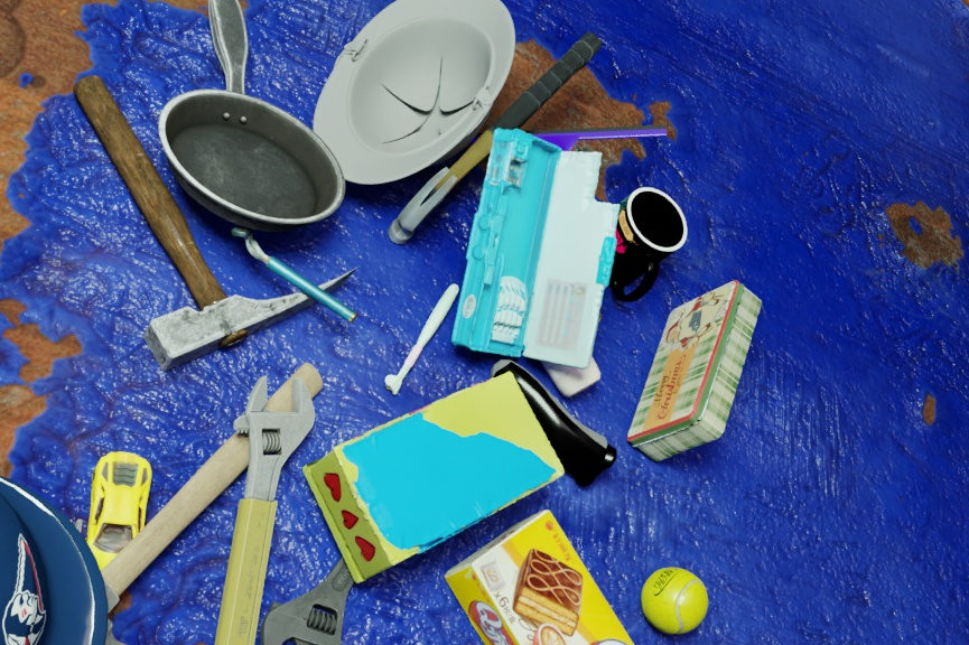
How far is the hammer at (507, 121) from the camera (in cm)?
111.8
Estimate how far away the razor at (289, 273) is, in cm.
98.2
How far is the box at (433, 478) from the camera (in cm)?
96.3
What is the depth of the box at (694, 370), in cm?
114.5
